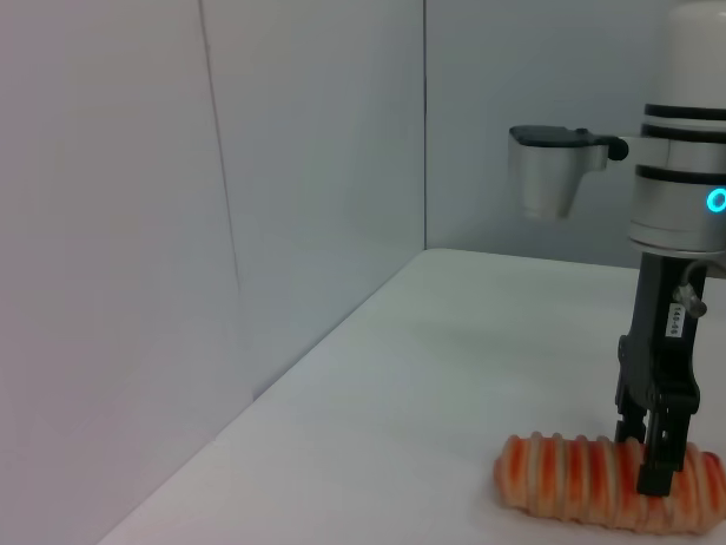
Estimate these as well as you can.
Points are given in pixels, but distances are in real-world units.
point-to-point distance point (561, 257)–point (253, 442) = 513mm
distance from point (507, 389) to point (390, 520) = 193mm
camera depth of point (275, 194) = 633mm
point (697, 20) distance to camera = 365mm
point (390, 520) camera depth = 494mm
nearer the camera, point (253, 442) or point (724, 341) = point (253, 442)
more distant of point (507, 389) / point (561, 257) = point (561, 257)
